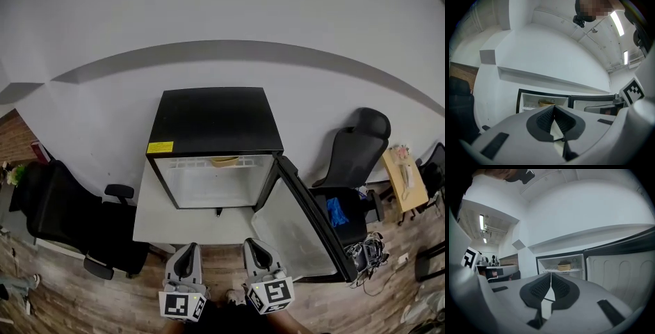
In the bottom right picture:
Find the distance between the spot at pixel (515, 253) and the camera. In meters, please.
around 1.210 m
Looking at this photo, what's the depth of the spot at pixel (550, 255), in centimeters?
around 38.2 cm
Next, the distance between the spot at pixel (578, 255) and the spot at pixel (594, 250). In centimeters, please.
around 13.7 cm
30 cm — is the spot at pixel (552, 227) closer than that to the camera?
nope
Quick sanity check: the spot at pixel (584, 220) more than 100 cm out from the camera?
nope
